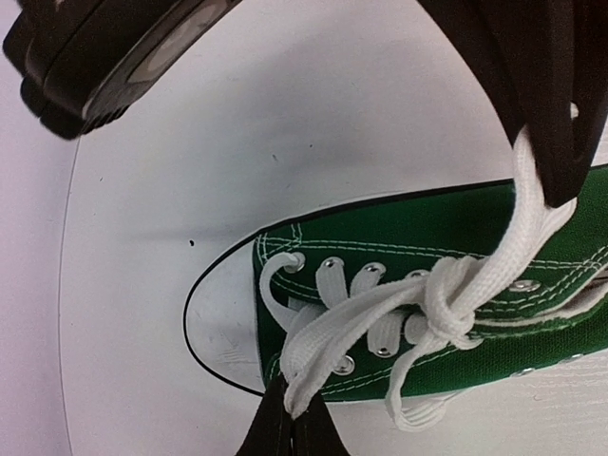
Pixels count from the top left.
Locate the green shoe with one point.

column 380, row 242

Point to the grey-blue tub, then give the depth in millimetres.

I don't see any grey-blue tub in this image.

